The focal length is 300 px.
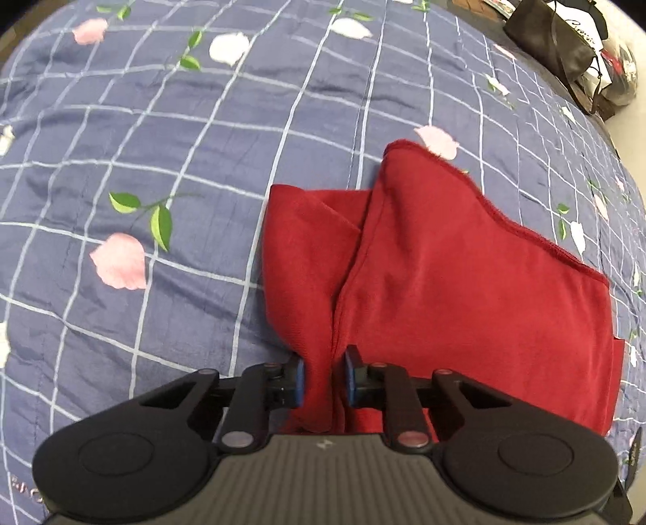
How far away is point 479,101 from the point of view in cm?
29.1

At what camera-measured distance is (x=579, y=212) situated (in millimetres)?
310

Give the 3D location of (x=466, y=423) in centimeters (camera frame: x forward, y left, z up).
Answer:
(6.2, -3.5, -3.5)

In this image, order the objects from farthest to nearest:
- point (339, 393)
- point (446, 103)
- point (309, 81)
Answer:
point (446, 103) → point (309, 81) → point (339, 393)

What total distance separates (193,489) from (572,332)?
337mm

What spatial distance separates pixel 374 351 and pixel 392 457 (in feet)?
0.372

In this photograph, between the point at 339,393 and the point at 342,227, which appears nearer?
the point at 339,393

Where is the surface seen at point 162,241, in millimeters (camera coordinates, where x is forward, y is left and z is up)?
(181, 111, 27)

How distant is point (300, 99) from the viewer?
234 millimetres

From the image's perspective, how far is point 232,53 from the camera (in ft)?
0.732

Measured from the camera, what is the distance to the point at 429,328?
180 millimetres

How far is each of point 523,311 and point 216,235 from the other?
0.814ft

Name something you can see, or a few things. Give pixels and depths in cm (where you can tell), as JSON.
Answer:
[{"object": "red garment", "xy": [464, 282], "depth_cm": 19.6}, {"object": "bed cover", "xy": [161, 133], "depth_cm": 19.7}, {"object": "black bag", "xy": [553, 36]}]

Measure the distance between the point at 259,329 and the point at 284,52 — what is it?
0.266 metres

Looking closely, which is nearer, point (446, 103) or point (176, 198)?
point (176, 198)

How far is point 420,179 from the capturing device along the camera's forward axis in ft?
0.648

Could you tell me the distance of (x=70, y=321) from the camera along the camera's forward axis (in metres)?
0.152

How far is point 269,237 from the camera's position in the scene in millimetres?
178
